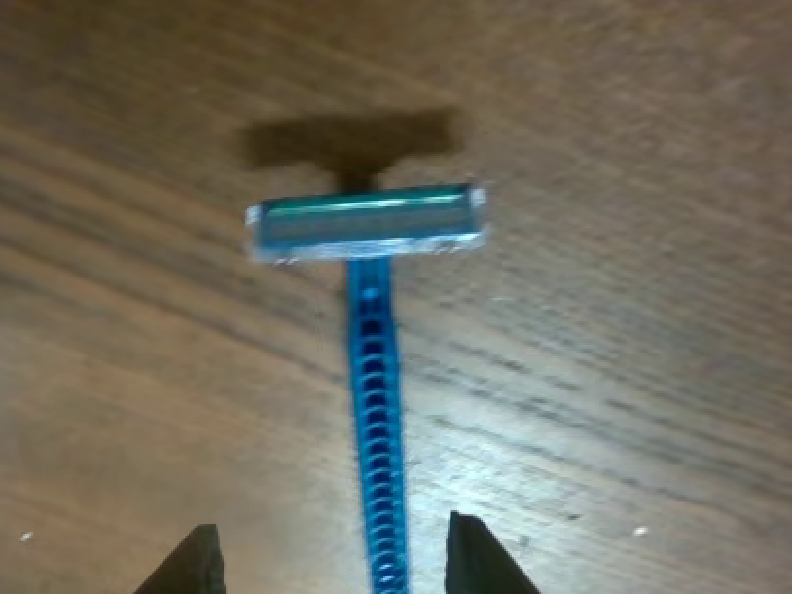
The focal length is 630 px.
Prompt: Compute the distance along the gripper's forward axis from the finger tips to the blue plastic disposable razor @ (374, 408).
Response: approximately 2.0 inches

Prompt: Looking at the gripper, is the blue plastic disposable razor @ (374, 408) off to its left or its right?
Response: right

